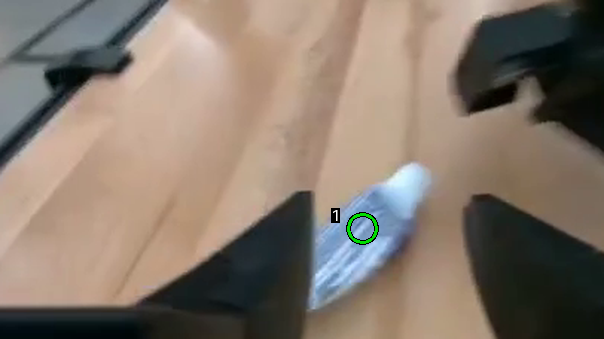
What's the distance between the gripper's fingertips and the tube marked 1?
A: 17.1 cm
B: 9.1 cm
B
